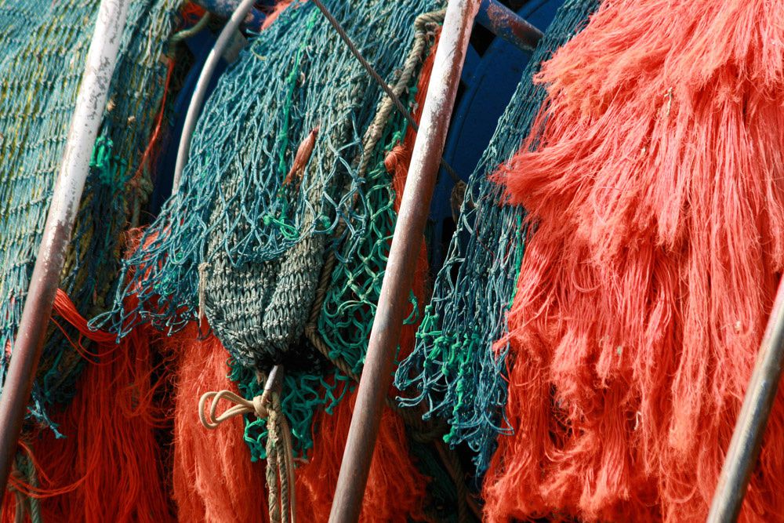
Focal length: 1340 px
The camera depth at the knotted rope loop is 9.0 ft.
